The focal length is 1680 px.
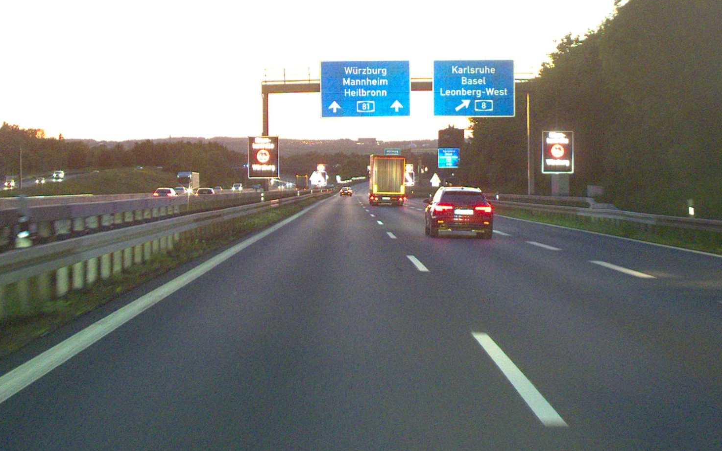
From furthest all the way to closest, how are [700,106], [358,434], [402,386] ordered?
[700,106], [402,386], [358,434]

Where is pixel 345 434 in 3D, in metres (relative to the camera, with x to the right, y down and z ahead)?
(-0.09, 1.23, 10.00)

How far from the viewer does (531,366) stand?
13.7 m

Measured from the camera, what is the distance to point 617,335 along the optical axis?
654 inches

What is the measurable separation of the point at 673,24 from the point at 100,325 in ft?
185

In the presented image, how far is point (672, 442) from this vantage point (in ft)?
32.5

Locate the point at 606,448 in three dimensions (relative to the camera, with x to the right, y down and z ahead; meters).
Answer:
(1.39, 1.25, 9.50)

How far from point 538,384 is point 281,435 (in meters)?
3.17

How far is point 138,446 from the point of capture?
9.40m

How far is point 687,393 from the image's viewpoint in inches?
476

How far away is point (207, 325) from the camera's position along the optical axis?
17.0 meters

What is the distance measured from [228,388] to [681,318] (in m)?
8.25

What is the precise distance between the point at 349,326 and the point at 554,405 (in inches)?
237

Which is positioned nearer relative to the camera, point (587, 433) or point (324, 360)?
point (587, 433)

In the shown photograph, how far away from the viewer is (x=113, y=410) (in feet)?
35.9

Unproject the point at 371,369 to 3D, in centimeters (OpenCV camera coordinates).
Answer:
(8, 114, 1329)

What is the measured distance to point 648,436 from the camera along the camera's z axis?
9870mm

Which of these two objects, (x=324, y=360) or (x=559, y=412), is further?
(x=324, y=360)

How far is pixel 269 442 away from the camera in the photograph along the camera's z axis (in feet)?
31.6

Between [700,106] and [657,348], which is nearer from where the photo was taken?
[657,348]

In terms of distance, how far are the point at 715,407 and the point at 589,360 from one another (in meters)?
2.80

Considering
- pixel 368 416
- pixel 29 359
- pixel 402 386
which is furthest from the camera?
pixel 29 359

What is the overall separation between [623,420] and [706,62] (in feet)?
206
